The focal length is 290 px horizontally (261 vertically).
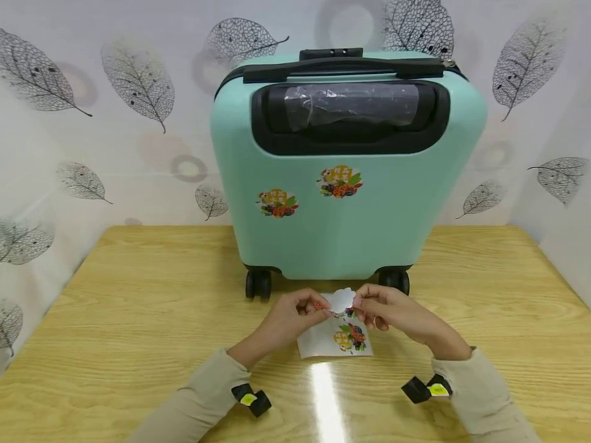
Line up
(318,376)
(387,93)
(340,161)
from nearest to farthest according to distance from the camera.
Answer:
(387,93), (340,161), (318,376)

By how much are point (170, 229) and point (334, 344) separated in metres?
0.475

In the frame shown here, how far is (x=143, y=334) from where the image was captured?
0.501m

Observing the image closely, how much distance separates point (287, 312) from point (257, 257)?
4.55 inches

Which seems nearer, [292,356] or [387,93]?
[387,93]

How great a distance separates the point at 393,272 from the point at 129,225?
2.003 feet

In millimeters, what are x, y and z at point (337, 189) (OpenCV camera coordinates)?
(52, -45, 366)

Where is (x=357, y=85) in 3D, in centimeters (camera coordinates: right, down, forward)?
(6.2, -15.3, 29.7)

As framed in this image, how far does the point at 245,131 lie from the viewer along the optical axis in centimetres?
31.0

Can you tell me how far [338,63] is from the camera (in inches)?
12.61

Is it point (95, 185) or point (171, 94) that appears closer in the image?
point (171, 94)

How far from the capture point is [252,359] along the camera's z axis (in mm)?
387

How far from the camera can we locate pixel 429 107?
11.64 inches

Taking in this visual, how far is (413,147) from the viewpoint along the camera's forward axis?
0.327 m

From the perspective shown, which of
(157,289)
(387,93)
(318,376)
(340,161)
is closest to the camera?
(387,93)

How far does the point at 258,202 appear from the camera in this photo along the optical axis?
38.3 centimetres

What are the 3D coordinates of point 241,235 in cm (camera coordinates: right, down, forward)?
(-8.5, 2.4, 45.1)

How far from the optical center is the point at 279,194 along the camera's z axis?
37.4 centimetres

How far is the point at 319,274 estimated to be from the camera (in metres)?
0.515

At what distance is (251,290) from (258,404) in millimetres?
196

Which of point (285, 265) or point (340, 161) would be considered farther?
point (285, 265)

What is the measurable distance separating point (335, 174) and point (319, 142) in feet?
0.157

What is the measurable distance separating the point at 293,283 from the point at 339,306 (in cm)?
16.1
